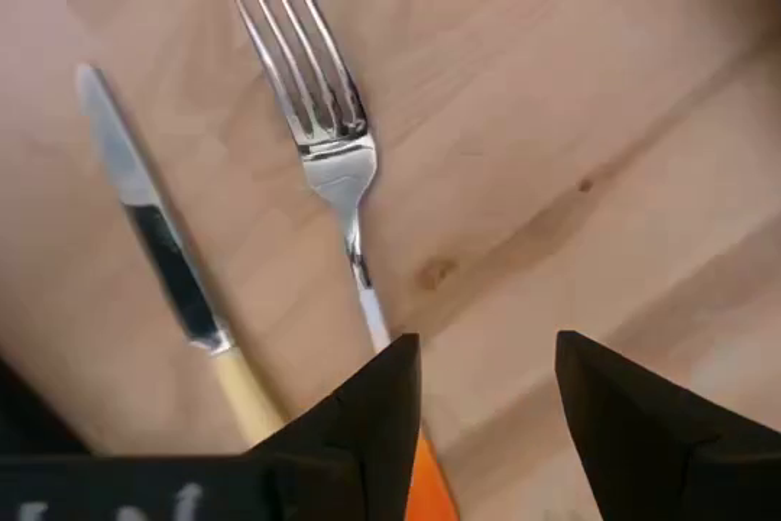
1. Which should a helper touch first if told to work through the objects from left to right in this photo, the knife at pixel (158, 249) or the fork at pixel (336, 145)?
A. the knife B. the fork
A
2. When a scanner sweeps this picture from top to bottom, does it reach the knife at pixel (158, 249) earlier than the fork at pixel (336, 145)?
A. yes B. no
B
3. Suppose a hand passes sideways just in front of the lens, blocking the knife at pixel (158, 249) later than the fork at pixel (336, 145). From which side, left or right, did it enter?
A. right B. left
A
